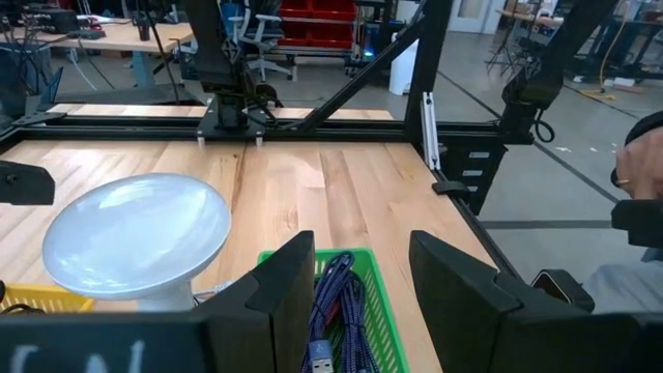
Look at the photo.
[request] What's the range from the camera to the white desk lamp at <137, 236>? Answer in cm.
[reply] 18.1
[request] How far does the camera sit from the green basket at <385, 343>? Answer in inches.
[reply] 10.8
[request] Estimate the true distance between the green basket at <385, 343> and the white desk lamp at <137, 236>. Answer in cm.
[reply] 20.2
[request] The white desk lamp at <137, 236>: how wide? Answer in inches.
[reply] 3.5
